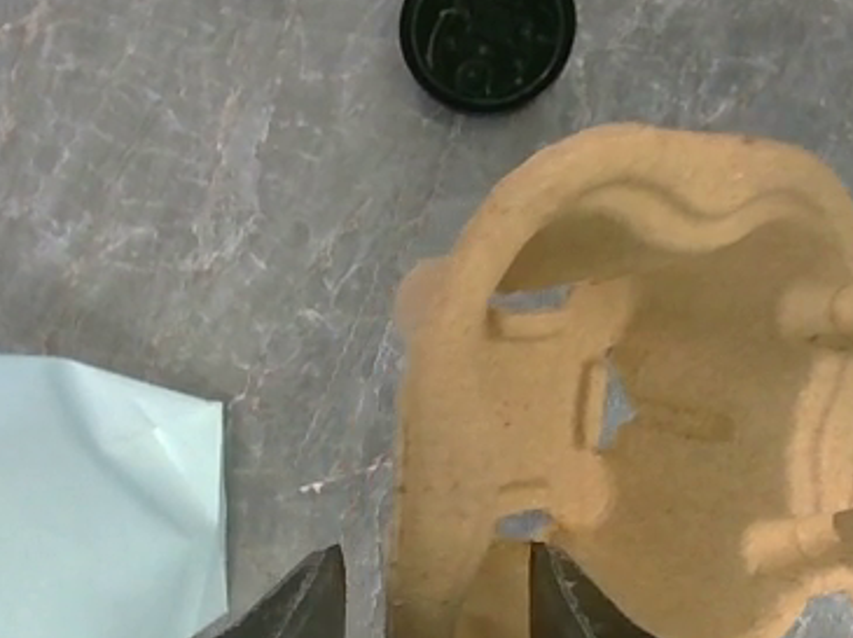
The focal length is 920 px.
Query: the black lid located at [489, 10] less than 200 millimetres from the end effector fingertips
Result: no
